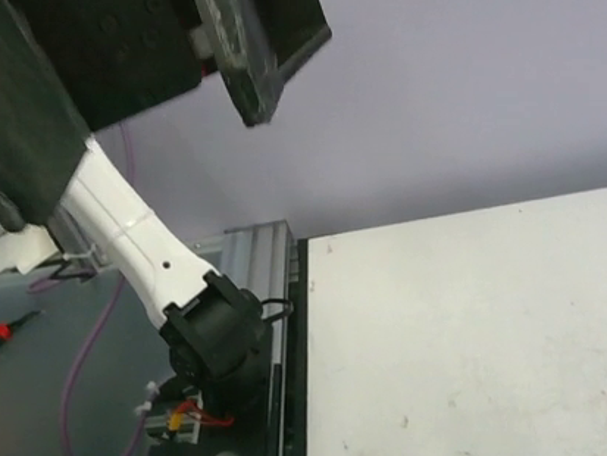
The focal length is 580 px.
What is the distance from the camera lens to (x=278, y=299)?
645 mm

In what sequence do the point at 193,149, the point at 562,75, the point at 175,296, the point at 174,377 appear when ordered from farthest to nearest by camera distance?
1. the point at 193,149
2. the point at 562,75
3. the point at 174,377
4. the point at 175,296

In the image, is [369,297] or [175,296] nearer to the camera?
[175,296]

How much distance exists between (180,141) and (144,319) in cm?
23.0

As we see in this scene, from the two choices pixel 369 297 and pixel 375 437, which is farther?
pixel 369 297

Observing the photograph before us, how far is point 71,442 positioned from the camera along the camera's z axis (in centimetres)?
58.0

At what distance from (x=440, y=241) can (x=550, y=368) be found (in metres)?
0.217

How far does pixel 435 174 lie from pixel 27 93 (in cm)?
67.8

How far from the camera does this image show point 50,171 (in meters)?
0.118

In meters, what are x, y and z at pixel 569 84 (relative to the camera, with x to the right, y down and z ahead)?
(0.304, -0.163, 0.682)

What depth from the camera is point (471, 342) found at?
574mm

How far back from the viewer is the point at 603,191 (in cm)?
70.9

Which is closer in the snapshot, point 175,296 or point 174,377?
point 175,296

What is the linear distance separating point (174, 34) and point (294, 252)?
59.8 centimetres

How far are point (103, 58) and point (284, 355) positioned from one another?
0.477 m

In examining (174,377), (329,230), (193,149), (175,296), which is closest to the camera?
(175,296)

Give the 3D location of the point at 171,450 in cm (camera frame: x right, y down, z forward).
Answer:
(-12.8, 21.5, 54.1)

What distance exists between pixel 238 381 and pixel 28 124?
0.446 metres

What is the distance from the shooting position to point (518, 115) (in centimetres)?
70.7

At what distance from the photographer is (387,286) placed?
0.665 meters

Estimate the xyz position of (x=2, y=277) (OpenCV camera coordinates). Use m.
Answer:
(-0.463, 0.075, 0.863)

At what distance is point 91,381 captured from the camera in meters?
0.644

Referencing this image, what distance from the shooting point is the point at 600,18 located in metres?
0.637
